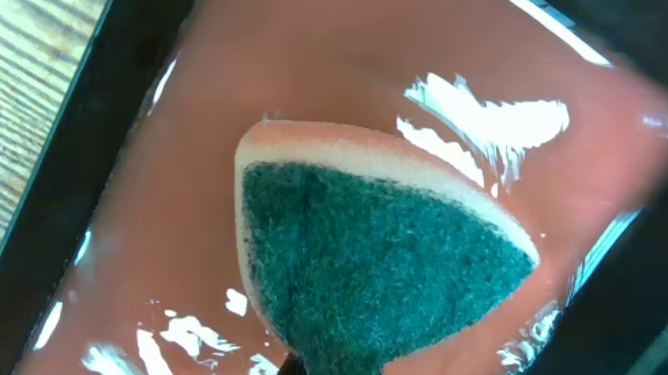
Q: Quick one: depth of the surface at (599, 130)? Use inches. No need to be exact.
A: 6 inches
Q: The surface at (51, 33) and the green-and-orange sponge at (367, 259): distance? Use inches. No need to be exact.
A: 6 inches
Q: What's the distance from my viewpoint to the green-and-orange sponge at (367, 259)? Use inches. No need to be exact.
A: 3 inches
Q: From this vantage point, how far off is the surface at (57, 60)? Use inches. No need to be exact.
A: 6 inches
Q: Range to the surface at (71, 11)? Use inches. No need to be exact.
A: 6 inches
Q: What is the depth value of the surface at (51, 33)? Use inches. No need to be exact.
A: 6 inches
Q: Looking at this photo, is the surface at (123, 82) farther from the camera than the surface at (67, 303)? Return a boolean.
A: false
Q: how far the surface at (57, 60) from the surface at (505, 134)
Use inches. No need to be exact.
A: 6 inches
